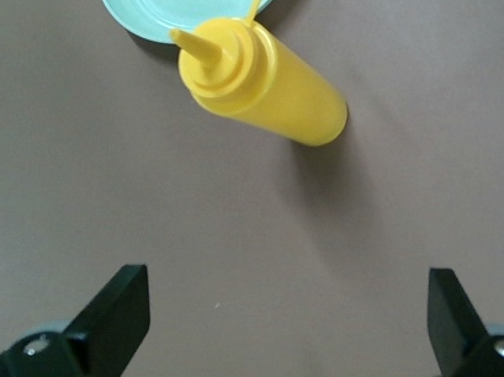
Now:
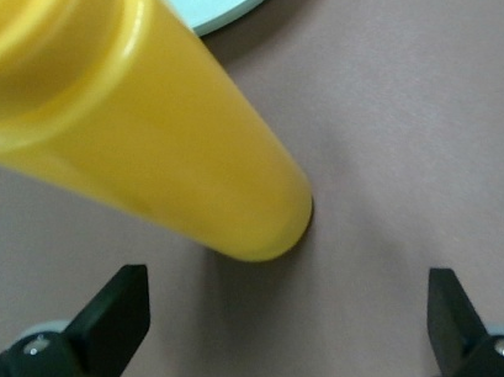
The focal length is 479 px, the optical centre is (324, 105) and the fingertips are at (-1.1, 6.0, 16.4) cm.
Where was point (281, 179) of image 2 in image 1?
[330, 97]
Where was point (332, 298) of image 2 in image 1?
[369, 155]
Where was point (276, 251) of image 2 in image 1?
[333, 137]
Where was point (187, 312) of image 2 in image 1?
[291, 177]
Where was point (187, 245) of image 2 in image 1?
[280, 139]
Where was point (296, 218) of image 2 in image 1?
[341, 118]
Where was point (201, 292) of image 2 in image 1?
[295, 166]
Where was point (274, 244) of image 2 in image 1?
[331, 134]
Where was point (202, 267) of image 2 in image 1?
[291, 151]
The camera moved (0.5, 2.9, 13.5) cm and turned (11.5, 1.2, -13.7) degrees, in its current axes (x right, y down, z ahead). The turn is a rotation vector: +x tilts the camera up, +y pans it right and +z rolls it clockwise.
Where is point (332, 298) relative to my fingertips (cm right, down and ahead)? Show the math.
Match in image 1: (369, 155)
Lens distortion: small, but the shift is too small to rely on once the turn is undone
Estimated depth ~ 18.4 cm
Right of the camera = (x - centre x) * depth / focal length = (332 - 324) * 18.4 / 479 = 0.3 cm
Down from the camera = (y - centre y) * depth / focal length = (298 - 105) * 18.4 / 479 = 7.4 cm
Offset = (right, down, depth) - fingertips = (0.3, 7.4, 18.4) - (-1.1, 6.0, 16.4) = (1.4, 1.4, 2.0) cm
If I closed now, would that point be between the fingertips? no
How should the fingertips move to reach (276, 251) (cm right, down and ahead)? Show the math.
Match in image 1: (333, 137)
Lens distortion: small
Corrected for the turn = (333, 137) rotated by (-11.5, -1.2, 13.7) degrees = (303, 235)
Parallax in x = 303 - 276 = 27 px
Pixels from centre = 303 - 324 = -21 px
Depth = (focal length * move right - pixels from centre * move ahead) / parallax = (479 * 0.5 - (-21) * 13.5) / 27 = (239.5 - (-283.5)) / 27 = 523 / 27 = 19.4 cm
Right of the camera = (x - centre x) * depth / focal length = (276 - 324) * 19.4 / 479 = -1.9 cm
Down from the camera = (y - centre y) * depth / focal length = (251 - 105) * 19.4 / 479 = 5.9 cm
Offset = (right, down, depth) - fingertips = (-1.9, 5.9, 19.4) - (-1.1, 6.0, 16.4) = (-0.8, -0.1, 3.0) cm
If I closed now, would that point be between the fingertips? no
